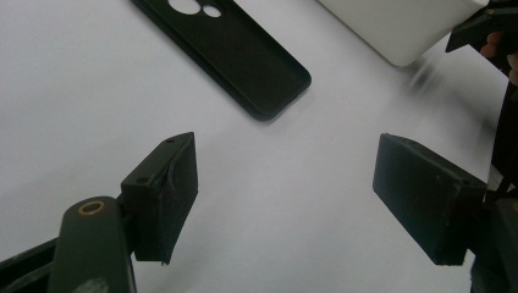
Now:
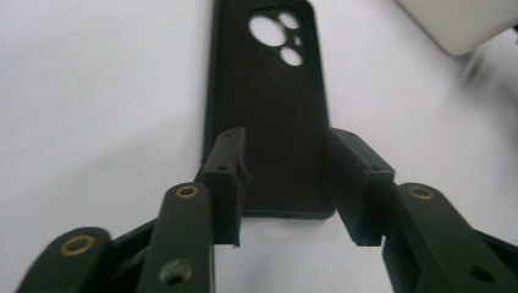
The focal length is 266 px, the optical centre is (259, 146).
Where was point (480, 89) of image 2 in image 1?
[428, 96]
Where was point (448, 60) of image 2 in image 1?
[395, 71]
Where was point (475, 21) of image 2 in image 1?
[409, 35]
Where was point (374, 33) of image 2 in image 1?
[316, 50]
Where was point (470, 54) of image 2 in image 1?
[418, 65]
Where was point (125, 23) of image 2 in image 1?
[69, 50]
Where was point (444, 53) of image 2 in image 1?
[390, 65]
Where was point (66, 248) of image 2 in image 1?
on the gripper
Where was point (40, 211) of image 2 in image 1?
out of view
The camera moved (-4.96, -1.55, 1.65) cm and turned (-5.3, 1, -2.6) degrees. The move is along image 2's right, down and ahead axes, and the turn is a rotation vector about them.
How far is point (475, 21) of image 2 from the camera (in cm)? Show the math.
In image 1: (409, 35)
Lens distortion: small
With the camera's turn undone = (409, 35) rotated by (5.3, -1, 2.6) degrees = (415, 13)
Parallax in x = 415 - 475 = -60 px
Pixels from centre = 415 - 259 = 156 px
Depth = (focal length × move right - pixels from centre × move ahead) / parallax = (266 × (-4.96) - 156 × 1.65) / (-60) = (-1319.36 - 257.4) / (-60) = -1576.76 / (-60) = 26.3 cm
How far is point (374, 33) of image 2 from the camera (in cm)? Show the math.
In image 1: (316, 50)
Lens distortion: small
With the camera's turn undone = (316, 50) rotated by (5.3, -1, 2.6) degrees = (318, 24)
Parallax in x = 318 - 374 = -56 px
Pixels from centre = 318 - 259 = 59 px
Depth = (focal length × move right - pixels from centre × move ahead) / parallax = (266 × (-4.96) - 59 × 1.65) / (-56) = (-1319.36 - 97.35) / (-56) = -1416.71 / (-56) = 25.3 cm
